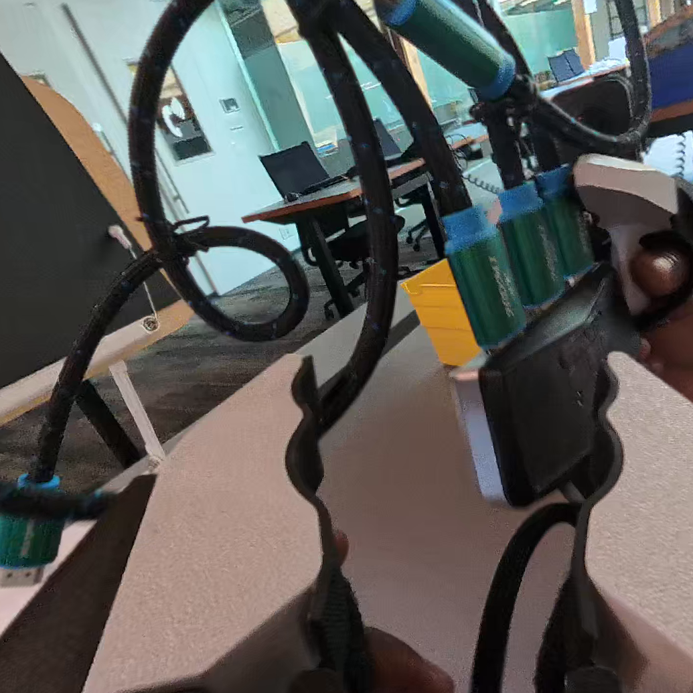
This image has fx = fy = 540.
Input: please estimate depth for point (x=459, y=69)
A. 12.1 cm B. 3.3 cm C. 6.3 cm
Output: A
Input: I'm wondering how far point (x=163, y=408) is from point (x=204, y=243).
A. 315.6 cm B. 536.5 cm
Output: A
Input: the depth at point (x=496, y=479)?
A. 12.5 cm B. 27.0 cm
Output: A
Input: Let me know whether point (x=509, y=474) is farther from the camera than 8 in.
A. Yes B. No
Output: B
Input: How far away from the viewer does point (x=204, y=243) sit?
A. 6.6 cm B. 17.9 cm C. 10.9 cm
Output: B
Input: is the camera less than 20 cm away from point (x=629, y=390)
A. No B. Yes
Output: B
